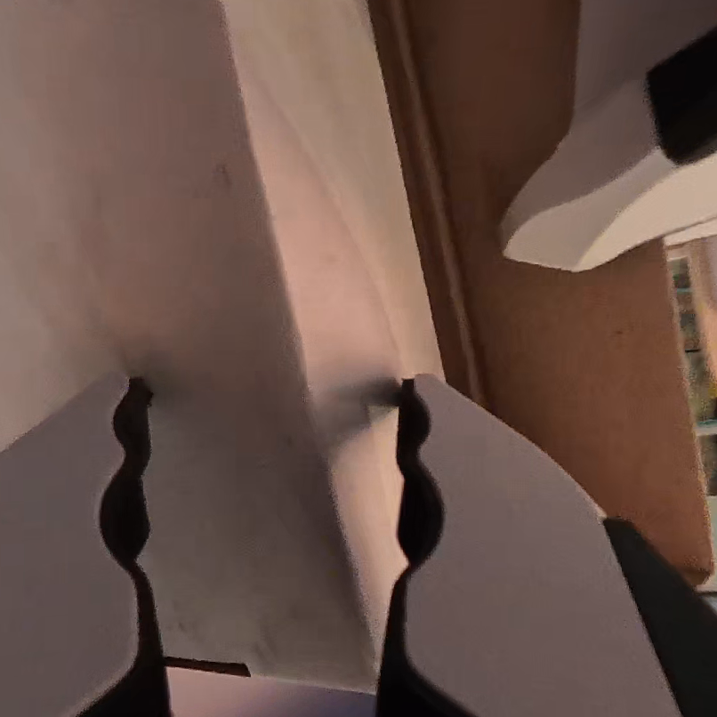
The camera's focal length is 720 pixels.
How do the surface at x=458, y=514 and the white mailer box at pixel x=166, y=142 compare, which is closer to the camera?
Should be the surface at x=458, y=514.

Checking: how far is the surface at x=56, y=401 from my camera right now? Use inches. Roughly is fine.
6 inches.

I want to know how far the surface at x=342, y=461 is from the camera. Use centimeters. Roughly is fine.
The camera is 13 centimeters from the surface at x=342, y=461.

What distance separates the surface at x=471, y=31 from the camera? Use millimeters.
The camera is 164 millimeters from the surface at x=471, y=31.

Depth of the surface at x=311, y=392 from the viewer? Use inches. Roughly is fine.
Depth: 5 inches.

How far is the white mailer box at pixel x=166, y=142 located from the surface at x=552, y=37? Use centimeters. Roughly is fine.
I'd say 8 centimeters.

